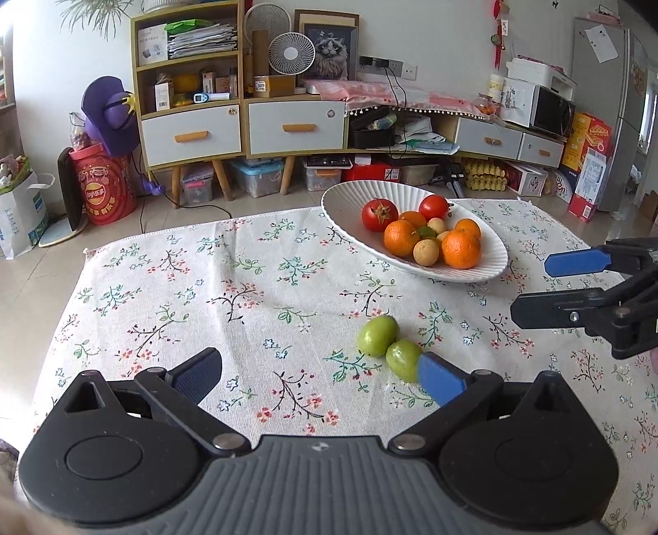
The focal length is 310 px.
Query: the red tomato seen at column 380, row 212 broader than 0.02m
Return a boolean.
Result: True
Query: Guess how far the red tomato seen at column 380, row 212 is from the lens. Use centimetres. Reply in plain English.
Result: The camera is separated from the red tomato seen at column 380, row 212 by 29.6cm.
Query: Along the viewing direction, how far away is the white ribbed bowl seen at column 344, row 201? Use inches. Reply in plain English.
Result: The white ribbed bowl seen at column 344, row 201 has a depth from the camera of 13.2in.
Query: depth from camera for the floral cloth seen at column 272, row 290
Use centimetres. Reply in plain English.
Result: From the lens, the floral cloth seen at column 272, row 290 is about 28.2cm away.
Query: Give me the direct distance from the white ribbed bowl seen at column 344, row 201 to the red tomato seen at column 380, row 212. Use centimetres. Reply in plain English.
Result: Measured in 3D, the distance from the white ribbed bowl seen at column 344, row 201 to the red tomato seen at column 380, row 212 is 5.7cm.
